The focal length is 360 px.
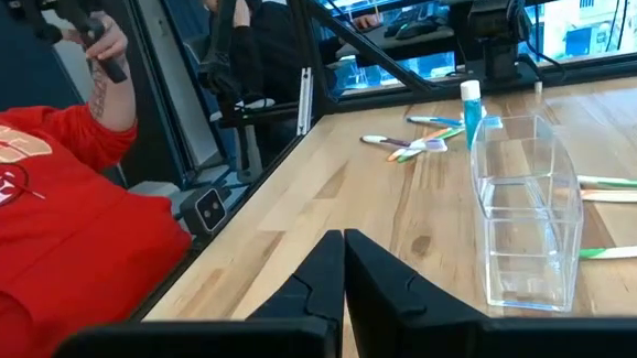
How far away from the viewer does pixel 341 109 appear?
813mm

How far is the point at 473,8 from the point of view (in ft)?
2.01

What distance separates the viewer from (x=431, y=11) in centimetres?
122.7

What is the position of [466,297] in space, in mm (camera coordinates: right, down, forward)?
(115, 93, 277)

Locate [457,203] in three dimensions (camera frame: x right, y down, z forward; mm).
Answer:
(155, 27, 398)

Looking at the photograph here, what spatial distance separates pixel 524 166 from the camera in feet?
1.40

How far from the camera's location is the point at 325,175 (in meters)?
0.54

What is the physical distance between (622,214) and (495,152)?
173 millimetres

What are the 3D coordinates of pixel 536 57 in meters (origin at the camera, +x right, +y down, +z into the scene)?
(0.419, -0.233, 0.683)

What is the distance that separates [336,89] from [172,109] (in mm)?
2057

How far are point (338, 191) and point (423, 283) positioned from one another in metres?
0.42

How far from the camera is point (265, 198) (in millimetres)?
521

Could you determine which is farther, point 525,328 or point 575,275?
point 575,275

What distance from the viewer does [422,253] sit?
0.34 meters

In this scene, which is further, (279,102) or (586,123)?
(279,102)

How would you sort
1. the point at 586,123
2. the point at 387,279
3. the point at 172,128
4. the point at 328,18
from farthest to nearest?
the point at 172,128 → the point at 328,18 → the point at 586,123 → the point at 387,279

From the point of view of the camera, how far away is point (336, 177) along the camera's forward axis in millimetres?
522

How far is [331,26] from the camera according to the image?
736mm

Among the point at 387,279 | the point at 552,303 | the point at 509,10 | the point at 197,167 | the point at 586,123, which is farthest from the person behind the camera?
the point at 197,167

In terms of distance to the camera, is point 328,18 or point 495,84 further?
point 328,18

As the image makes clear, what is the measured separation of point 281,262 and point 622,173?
372mm

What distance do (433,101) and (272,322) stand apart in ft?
2.49

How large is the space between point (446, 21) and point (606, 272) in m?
1.09
